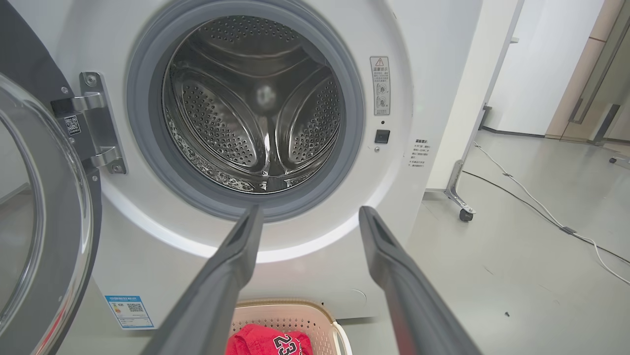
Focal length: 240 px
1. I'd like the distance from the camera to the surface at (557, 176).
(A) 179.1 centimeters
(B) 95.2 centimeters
(A) 179.1 centimeters
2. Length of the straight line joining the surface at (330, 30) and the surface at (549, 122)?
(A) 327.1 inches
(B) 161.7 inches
(B) 161.7 inches
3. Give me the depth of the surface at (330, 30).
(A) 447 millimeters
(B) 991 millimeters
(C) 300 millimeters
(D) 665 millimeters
(C) 300 millimeters
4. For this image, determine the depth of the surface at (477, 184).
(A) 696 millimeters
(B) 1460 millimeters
(B) 1460 millimeters
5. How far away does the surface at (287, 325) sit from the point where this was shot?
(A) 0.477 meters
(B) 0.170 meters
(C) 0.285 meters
(A) 0.477 meters
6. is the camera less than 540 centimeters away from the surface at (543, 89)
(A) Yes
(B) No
(A) Yes
